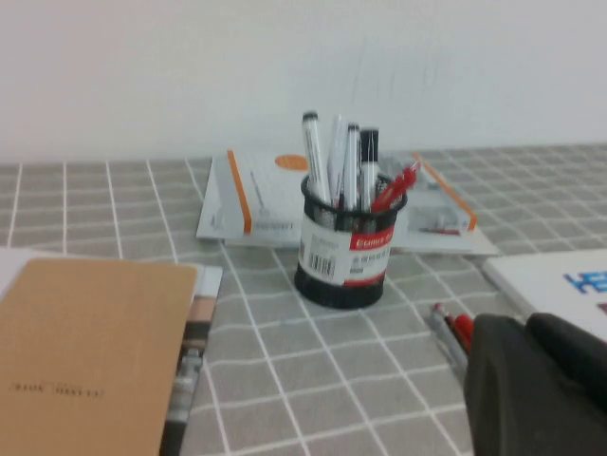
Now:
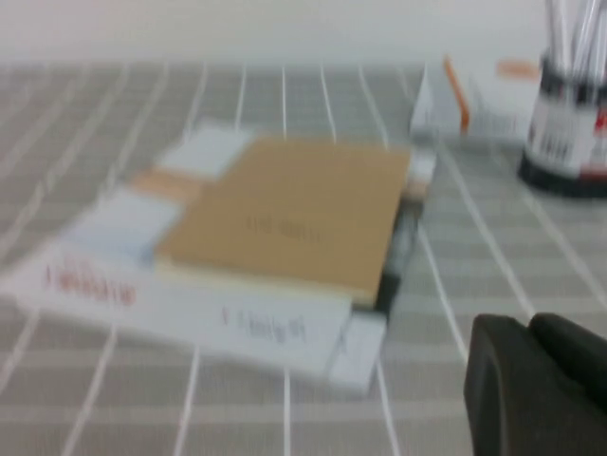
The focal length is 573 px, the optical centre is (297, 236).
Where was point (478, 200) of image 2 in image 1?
[259, 316]
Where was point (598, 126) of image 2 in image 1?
[354, 245]
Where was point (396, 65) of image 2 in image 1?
[185, 157]
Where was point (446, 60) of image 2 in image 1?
[231, 157]
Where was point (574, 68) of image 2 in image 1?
[331, 195]
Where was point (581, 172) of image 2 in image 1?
[345, 280]
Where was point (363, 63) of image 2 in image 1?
[152, 155]
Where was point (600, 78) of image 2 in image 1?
[354, 203]
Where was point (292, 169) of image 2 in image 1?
[71, 299]
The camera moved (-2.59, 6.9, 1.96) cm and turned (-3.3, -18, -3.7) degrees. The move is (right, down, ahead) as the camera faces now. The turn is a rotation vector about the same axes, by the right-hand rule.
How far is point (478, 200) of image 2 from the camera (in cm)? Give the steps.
In image 1: (259, 316)
Lens distortion: small
Without the rotation = (259, 316) rotated by (3.3, 18, 3.7) degrees = (437, 287)
Disparity in y = 287 - 200 = 87 px
Pixels from centre = 287 - 236 = 51 px
Depth = (focal length · move down - pixels from centre · move ahead) / disparity = (573 · 6.9 - 51 · 1.96) / 87 = (3953.7 - 99.96) / 87 = 3853.74 / 87 = 44.3 cm
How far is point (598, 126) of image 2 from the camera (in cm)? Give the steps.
In image 1: (354, 245)
Lens distortion: small
Without the rotation = (354, 245) rotated by (3.3, 18, 3.7) degrees = (549, 221)
Disparity in y = 221 - 126 = 95 px
Pixels from centre = 221 - 236 = -15 px
Depth = (focal length · move down - pixels from centre · move ahead) / disparity = (573 · 6.9 - (-15) · 1.96) / 95 = (3953.7 - (-29.4)) / 95 = 3983.1 / 95 = 41.9 cm
